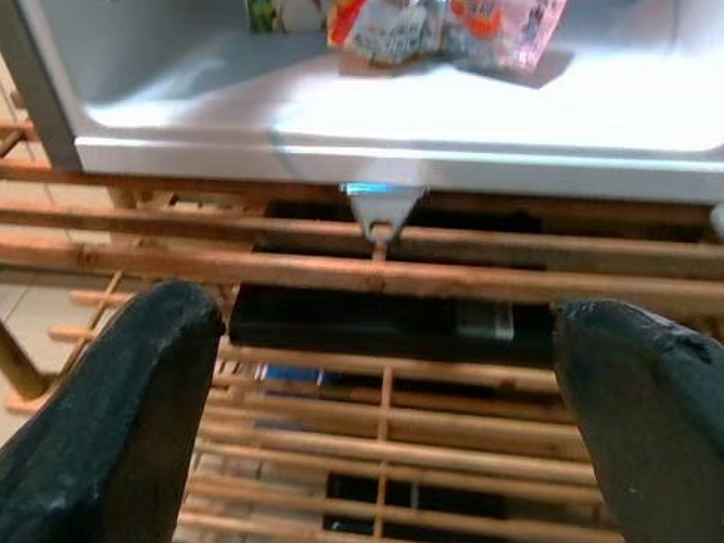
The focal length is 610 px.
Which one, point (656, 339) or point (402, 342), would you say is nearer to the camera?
point (656, 339)

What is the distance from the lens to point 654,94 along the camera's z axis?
349mm

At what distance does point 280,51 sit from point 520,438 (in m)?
0.324

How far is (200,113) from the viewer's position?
1.164 ft

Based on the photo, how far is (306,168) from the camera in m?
0.349

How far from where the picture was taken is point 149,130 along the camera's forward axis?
34.9cm

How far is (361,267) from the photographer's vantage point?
0.313 meters

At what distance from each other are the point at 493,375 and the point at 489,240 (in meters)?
0.173

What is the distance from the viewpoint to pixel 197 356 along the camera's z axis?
8.9 centimetres

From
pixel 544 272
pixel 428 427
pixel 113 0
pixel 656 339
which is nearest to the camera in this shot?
pixel 656 339

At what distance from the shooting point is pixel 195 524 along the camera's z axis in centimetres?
69.5

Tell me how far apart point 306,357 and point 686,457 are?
0.431m

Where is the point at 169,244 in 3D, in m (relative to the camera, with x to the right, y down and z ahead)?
(-0.115, -0.016, 0.350)

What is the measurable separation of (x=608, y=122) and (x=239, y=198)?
225 millimetres

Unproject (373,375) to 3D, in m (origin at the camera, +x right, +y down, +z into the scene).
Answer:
(0.008, 0.086, 0.500)

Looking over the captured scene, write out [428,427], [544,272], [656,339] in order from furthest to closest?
[428,427], [544,272], [656,339]

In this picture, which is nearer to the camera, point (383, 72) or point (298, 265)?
point (298, 265)

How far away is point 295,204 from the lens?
38.4 centimetres

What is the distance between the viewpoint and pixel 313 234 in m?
0.338

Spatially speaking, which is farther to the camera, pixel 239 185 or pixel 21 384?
pixel 21 384

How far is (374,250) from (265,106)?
113 mm

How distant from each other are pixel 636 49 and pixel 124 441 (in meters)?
0.417

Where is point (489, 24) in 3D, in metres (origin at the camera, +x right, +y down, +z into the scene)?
(0.075, -0.146, 0.352)
